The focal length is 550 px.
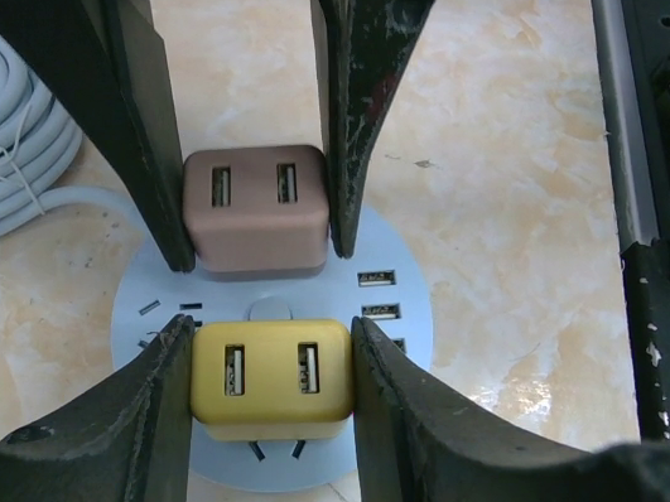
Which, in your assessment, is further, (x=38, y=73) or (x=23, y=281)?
(x=23, y=281)

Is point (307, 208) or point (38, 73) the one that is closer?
point (38, 73)

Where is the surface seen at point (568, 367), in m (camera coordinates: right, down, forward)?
(0.089, 0.045, 0.219)

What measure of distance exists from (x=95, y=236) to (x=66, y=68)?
139mm

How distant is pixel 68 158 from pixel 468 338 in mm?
183

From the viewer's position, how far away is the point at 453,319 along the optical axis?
22.4cm

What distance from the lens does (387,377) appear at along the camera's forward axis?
10.3 centimetres

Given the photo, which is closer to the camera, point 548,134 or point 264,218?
point 264,218

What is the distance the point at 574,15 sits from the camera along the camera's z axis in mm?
312

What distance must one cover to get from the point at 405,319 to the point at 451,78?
5.92 inches

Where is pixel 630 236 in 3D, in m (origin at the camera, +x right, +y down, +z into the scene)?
(0.127, -0.006, 0.250)

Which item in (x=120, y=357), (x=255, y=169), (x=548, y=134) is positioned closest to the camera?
(x=255, y=169)

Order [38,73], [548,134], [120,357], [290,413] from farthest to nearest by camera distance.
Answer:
[548,134] > [120,357] > [290,413] > [38,73]

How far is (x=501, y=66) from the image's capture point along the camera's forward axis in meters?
0.291

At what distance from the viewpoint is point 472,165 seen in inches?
10.22

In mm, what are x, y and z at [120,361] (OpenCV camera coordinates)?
(-71, 37, 173)

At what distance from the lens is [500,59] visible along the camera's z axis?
29.3cm

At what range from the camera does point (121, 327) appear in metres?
0.177

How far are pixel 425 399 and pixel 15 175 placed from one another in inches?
7.54

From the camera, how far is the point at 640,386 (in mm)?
219

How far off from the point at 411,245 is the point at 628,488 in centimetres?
19.9

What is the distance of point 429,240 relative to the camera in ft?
0.785

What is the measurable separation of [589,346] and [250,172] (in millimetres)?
155
